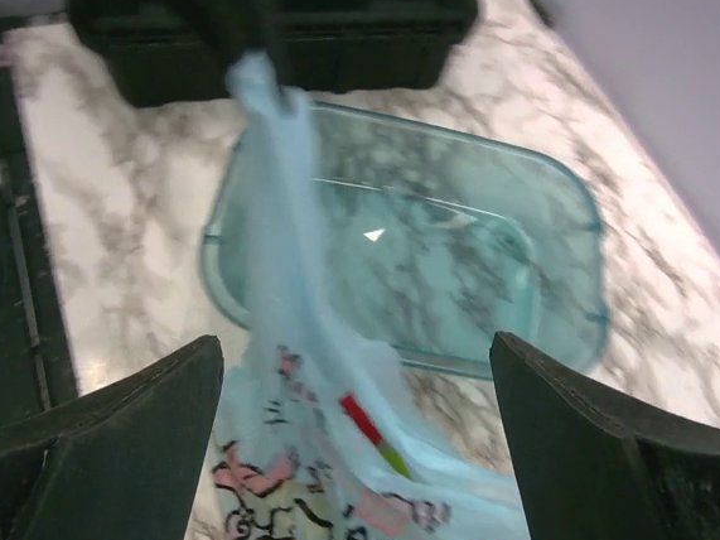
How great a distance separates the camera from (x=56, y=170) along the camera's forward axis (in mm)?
523

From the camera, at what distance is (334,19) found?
1.642ft

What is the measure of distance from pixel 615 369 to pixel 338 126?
0.41 m

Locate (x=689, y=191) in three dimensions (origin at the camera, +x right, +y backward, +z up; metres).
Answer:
(0.423, -0.618, 0.101)

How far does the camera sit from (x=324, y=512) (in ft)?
1.14

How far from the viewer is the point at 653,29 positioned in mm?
602

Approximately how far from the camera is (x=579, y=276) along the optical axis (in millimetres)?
552

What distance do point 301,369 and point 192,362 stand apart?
13.3 centimetres

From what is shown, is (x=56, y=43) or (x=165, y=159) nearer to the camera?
(x=165, y=159)

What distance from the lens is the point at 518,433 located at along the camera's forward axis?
0.12 m

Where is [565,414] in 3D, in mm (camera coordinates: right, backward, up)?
(39, -91, -27)

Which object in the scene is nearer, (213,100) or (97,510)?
(97,510)

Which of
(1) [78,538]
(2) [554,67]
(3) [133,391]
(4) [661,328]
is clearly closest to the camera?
(1) [78,538]

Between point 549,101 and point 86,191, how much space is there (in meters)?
0.58

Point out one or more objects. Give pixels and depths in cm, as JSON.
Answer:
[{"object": "bag", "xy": [337, 517], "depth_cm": 30.6}]

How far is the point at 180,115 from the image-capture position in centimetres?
57.4

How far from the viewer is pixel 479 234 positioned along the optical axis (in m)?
0.56

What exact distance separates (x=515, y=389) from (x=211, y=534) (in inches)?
14.42
